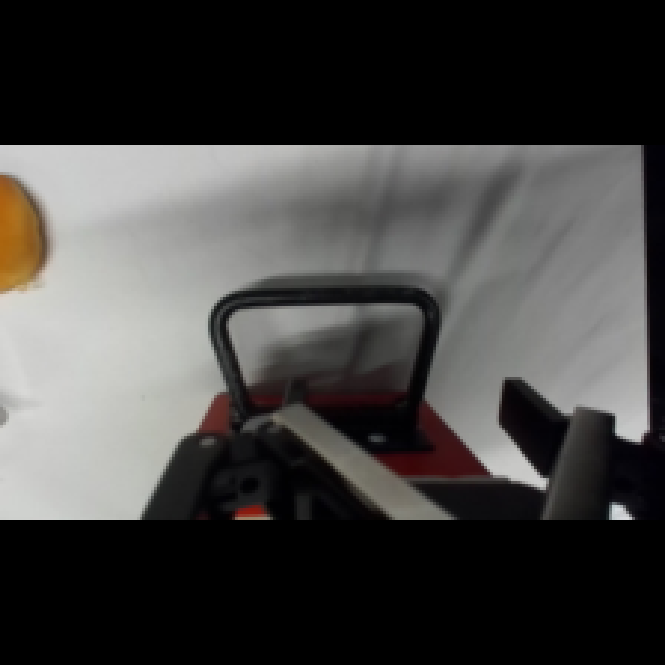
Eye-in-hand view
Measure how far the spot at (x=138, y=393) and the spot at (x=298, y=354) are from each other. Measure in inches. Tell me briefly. Measured in 3D, the distance from the spot at (x=138, y=393) to the spot at (x=298, y=354) is 3.5 in.
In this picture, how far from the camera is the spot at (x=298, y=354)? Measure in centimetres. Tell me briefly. Relative to the camera, the spot at (x=298, y=354) sits at a depth of 20.0 cm.
